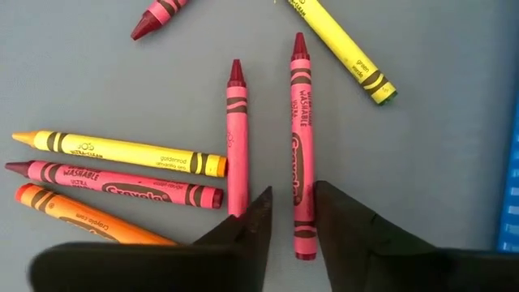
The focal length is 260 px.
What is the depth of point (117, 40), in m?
0.115
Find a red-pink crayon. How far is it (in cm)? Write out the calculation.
Position in the image: (302, 139)
Endpoints: (300, 32), (306, 259)
Size in the image = √((306 - 300)² + (259 - 32)²) = 227 px
True size ≈ 9.1 cm
Distance = focal length × true size / size in the image = 260 × 9.1 / 227 = 10.4 cm
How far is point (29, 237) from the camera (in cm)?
11.1
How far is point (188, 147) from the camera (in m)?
0.110
